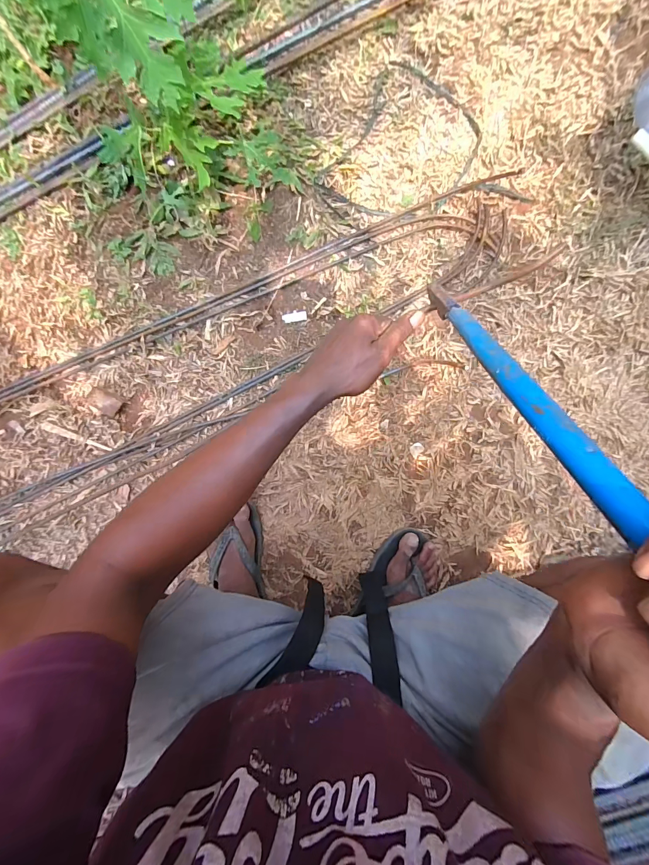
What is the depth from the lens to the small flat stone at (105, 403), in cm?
71.1
